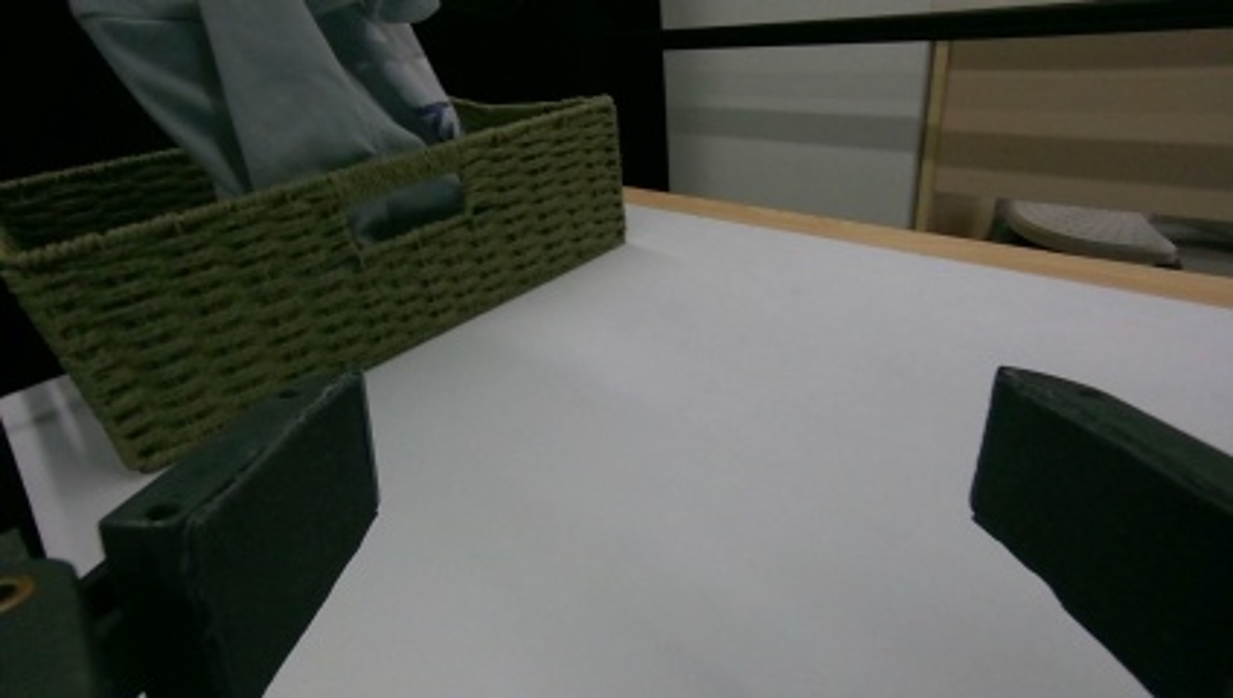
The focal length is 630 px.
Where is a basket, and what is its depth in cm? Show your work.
Position in the image: (335, 263)
Edges: (38, 332), (624, 224)
Span in pixels = sqrt((624 - 38)^2 + (332 - 224)^2) = 596 px
Physical span: about 37.4 cm
Distance from the camera = focal length * physical span / span in pixels = 630 * 37.4 / 596 = 39.5 cm
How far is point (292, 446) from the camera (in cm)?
7.2
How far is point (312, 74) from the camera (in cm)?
34.6
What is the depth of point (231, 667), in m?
0.06
